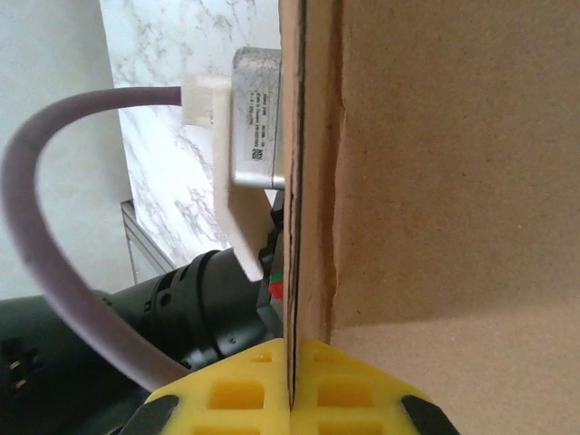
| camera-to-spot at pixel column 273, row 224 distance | 15.6 centimetres |
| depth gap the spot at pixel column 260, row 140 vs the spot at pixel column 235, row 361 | 3.5 centimetres |
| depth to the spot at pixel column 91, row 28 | 47.7 centimetres |
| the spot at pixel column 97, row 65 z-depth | 50.2 centimetres |
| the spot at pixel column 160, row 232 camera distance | 51.8 centimetres |
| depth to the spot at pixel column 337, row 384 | 7.0 centimetres |
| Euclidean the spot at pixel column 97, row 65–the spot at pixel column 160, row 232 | 25.3 centimetres |
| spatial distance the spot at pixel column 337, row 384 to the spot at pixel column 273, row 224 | 9.3 centimetres |
